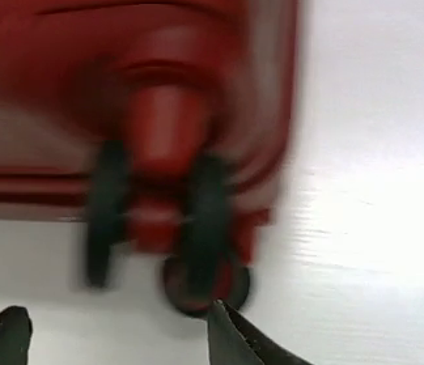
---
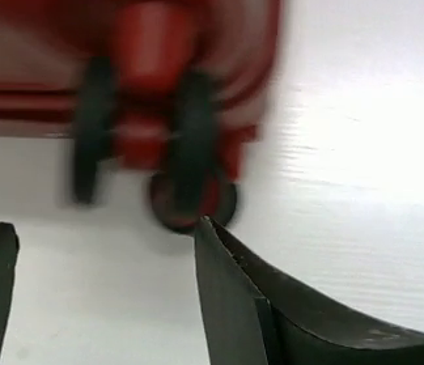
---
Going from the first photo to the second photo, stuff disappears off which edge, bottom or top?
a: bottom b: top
b
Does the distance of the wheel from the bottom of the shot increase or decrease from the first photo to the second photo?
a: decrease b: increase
b
